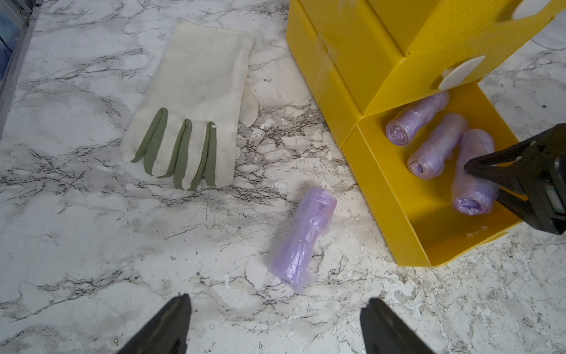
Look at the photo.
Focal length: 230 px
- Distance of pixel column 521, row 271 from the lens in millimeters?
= 295
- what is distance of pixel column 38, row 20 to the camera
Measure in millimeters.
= 349
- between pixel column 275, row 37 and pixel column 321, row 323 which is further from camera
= pixel column 275, row 37
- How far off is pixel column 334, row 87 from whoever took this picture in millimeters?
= 282
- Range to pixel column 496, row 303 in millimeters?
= 279
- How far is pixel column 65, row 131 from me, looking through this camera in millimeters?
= 290
